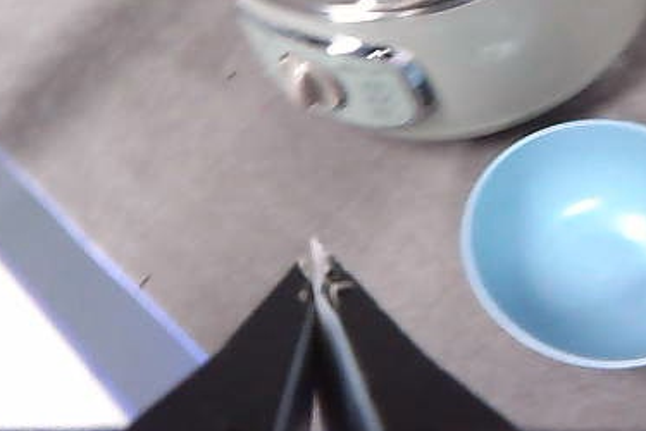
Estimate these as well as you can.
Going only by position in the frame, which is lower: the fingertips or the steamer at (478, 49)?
The fingertips are lower in the frame.
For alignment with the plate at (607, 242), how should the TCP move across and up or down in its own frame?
To center the plate at (607, 242) on the tool axis, the gripper moves 5.7 inches to the right and 4.8 inches down.
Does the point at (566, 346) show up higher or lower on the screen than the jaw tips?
The point at (566, 346) is lower in the photo.
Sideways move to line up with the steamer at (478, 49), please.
The side offset from the fingertips to the steamer works out to 3.0 inches to the right.
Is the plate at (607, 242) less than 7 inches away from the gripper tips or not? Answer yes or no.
no
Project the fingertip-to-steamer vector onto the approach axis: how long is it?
Only counting the approach direction, the steamer is forward of the fingertip plane by 9.4 inches.
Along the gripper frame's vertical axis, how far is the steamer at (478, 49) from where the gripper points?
The up/down move of the end effector in its own frame that lines it up with the steamer at (478, 49) is 0.9 inches down.
